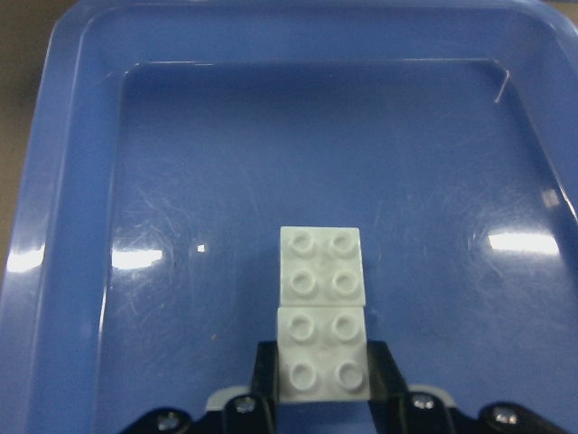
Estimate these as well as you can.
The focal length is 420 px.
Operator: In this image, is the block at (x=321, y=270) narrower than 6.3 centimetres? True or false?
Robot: True
